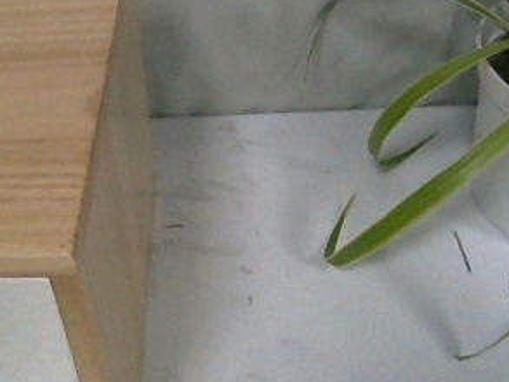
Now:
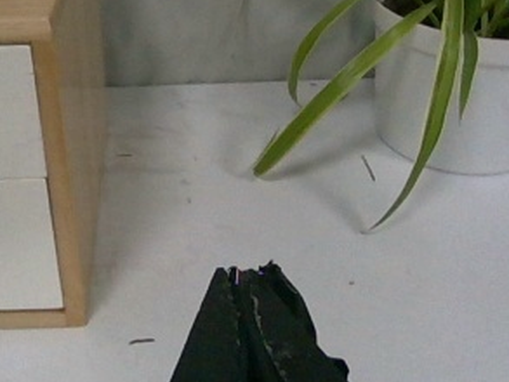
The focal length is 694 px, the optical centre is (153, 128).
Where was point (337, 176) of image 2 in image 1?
[426, 264]
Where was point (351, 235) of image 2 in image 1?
[444, 360]
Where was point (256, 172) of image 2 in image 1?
[328, 257]
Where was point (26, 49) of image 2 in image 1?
[45, 282]
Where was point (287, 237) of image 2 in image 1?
[366, 360]
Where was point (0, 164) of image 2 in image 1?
[22, 378]
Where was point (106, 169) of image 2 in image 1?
[154, 246]
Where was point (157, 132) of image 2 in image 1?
[212, 190]
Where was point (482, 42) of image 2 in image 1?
out of view
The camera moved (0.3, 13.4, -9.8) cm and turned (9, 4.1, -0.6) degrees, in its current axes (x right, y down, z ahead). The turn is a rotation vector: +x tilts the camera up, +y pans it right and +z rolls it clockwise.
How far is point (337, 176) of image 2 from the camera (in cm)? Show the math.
Same point in image 1: (426, 264)
Lens distortion: small
Corrected for the turn = (426, 264) rotated by (-9, -4.1, 0.6) degrees = (379, 379)
Disparity in y = 379 − 176 = 203 px
Pixels from centre = 379 − 128 = 251 px
Depth = (focal length × move down − pixels from centre × move ahead) / disparity = (694 × 13.4 − 251 × (-9.8)) / 203 = (9299.6 − (-2459.8)) / 203 = 11759.4 / 203 = 57.9 cm
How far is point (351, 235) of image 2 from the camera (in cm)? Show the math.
Same point in image 1: (444, 360)
Lens distortion: small
Corrected for the turn = (444, 360) rotated by (-9, -4.1, 0.6) degrees = (402, 483)
Disparity in y = 483 − 235 = 248 px
Pixels from centre = 483 − 128 = 355 px
Depth = (focal length × move down − pixels from centre × move ahead) / disparity = (694 × 13.4 − 355 × (-9.8)) / 248 = (9299.6 − (-3479)) / 248 = 12778.6 / 248 = 51.5 cm
